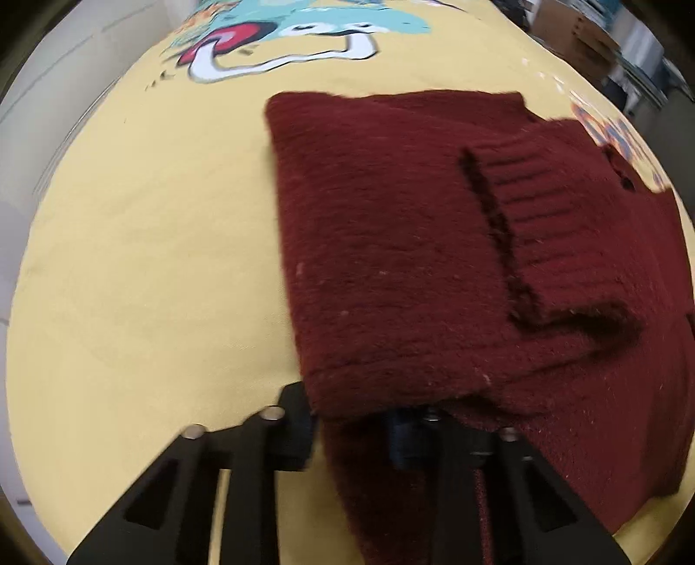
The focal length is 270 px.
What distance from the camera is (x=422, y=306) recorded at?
0.289 ft

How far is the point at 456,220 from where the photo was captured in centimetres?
10.1

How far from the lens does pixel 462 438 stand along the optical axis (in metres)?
0.06

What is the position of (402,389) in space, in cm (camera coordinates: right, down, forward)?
(1.7, 3.0, 7.8)

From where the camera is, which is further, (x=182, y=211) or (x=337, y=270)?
(x=182, y=211)

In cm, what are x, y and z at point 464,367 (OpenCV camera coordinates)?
(3.9, 2.5, 8.3)

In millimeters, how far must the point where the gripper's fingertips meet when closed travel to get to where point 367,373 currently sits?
53

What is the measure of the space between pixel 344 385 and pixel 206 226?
115 millimetres

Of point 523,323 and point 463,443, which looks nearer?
point 463,443

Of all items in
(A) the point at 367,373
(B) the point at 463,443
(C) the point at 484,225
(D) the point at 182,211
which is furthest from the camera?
(D) the point at 182,211

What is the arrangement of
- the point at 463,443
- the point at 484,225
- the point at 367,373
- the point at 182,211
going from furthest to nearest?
the point at 182,211 → the point at 484,225 → the point at 367,373 → the point at 463,443

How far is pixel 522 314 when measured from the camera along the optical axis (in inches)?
3.59

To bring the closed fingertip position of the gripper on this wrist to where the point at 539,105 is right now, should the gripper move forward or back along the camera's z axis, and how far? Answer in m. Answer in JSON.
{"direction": "forward", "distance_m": 0.107}

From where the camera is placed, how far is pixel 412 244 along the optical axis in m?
0.10

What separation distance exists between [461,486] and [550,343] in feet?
0.26

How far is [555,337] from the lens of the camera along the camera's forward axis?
0.09 metres

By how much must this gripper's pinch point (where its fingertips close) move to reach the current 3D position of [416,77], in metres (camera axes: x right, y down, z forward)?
(0.077, -0.282, 0.095)

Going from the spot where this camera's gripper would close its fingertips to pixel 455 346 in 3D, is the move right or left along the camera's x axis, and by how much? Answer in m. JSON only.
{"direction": "right", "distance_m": 0.036}

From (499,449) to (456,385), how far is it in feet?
0.09

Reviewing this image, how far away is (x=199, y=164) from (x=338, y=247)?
12.8 centimetres

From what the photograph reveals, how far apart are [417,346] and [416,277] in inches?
0.96

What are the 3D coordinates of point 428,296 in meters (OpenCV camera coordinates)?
(0.027, 0.001, 0.090)

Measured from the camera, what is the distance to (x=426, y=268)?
9.3cm

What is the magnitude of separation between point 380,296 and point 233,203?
0.338 feet

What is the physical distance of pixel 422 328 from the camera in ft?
0.28

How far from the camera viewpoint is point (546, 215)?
0.09 metres

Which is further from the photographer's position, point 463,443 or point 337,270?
point 337,270
